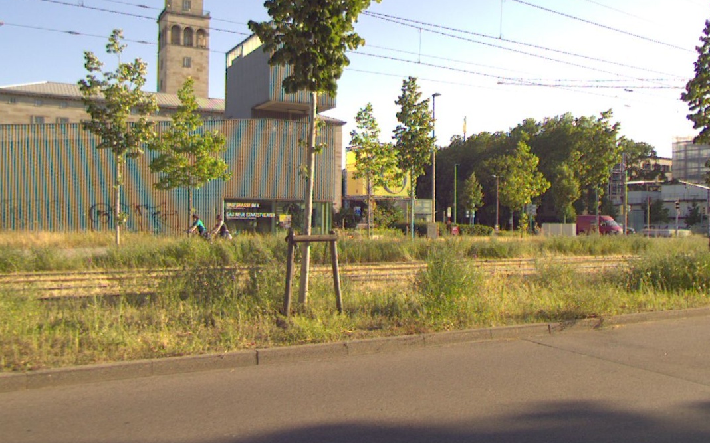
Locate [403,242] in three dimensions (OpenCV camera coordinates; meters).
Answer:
(1.48, 0.61, 20.52)

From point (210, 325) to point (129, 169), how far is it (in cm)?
3218

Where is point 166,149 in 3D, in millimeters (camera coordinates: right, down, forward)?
(-11063, -4078, 37985)

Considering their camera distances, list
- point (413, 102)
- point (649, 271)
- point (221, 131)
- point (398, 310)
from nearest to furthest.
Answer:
1. point (398, 310)
2. point (649, 271)
3. point (413, 102)
4. point (221, 131)

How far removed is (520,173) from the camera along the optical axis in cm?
4712

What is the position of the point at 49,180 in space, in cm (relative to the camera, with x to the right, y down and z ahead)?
(-1655, -214, 3500)

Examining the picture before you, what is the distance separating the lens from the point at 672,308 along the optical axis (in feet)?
32.3

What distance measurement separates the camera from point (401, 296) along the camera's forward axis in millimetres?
9094

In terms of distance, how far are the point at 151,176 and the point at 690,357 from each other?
1358 inches

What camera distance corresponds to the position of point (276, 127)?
41.3m

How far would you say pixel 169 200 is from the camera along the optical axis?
38060mm

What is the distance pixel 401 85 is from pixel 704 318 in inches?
602

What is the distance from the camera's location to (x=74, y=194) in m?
35.6

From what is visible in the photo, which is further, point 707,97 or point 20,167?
point 20,167

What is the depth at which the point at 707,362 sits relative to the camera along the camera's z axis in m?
6.87

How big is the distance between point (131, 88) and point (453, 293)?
13200 mm

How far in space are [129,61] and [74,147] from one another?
20.9 metres

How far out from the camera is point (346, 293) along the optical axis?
370 inches

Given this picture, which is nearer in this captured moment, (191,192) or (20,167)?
(20,167)

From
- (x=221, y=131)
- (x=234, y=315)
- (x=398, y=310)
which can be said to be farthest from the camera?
(x=221, y=131)

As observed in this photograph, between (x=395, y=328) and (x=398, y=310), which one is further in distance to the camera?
(x=398, y=310)

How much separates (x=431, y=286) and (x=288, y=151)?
3359 centimetres

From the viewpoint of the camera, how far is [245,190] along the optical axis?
40309mm
